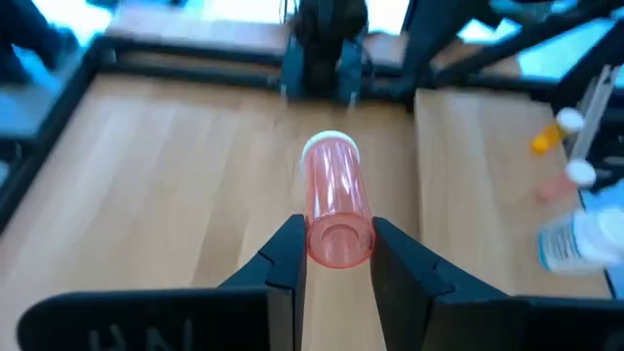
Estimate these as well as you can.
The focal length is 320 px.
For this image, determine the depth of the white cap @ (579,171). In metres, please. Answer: Approximately 0.333 m.
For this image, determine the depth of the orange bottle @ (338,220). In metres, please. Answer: Approximately 0.100 m.
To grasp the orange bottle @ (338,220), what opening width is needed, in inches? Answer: roughly 0.9 in
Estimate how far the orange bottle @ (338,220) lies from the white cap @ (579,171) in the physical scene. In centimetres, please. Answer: Somewhere around 36.1 cm.
